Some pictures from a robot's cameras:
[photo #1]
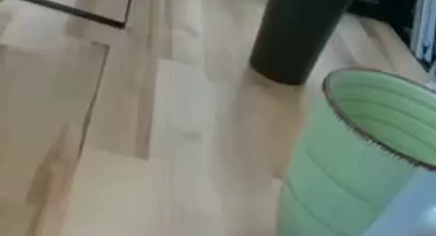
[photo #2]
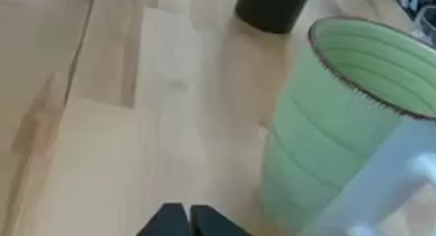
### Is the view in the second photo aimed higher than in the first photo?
no

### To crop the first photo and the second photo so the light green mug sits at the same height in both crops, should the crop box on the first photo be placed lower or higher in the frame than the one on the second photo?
lower

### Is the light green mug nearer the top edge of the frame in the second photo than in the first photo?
yes

